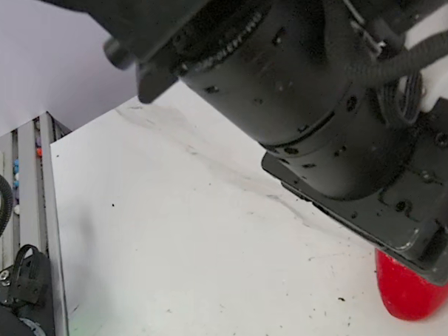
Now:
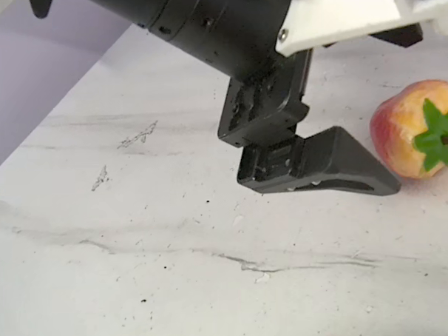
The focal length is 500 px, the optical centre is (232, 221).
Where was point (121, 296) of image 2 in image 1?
[312, 281]
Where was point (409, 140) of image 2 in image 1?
out of view
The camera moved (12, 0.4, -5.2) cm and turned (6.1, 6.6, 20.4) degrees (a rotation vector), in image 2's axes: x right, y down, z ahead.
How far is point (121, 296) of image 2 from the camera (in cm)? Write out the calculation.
Same point in image 1: (312, 281)
Lens distortion: small, but non-square pixels can throw off triangulation
Estimated depth ~ 39.4 cm
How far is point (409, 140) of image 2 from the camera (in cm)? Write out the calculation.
Same point in image 1: out of view, so can't triangulate
Estimated depth ~ 28.5 cm
